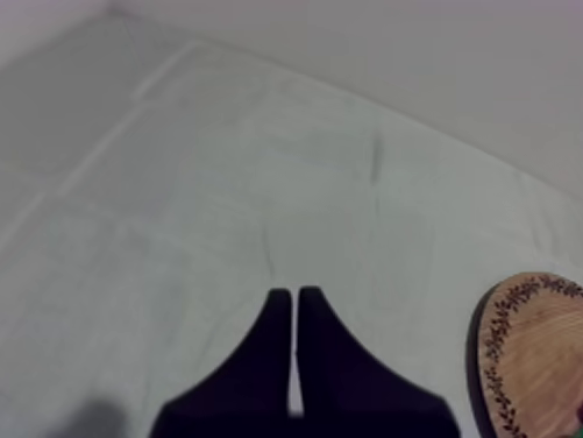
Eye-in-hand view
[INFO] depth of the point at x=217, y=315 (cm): 32.8
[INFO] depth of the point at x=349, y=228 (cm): 43.8
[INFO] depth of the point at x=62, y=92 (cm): 47.8
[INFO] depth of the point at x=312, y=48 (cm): 63.6
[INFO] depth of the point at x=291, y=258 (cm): 39.1
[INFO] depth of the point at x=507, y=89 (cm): 59.0
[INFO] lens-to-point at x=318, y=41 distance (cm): 62.7
